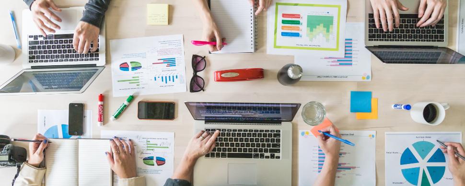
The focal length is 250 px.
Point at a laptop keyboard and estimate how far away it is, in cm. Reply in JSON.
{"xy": [246, 144], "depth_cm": 95.0}
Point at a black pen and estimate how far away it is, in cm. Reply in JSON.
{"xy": [28, 140], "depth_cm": 93.0}
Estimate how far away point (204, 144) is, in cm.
92.4
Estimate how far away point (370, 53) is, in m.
0.953
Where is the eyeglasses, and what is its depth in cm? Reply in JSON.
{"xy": [196, 78], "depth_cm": 96.1}
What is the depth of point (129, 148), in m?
0.968
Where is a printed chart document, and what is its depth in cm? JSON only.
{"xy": [343, 64], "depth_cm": 95.6}
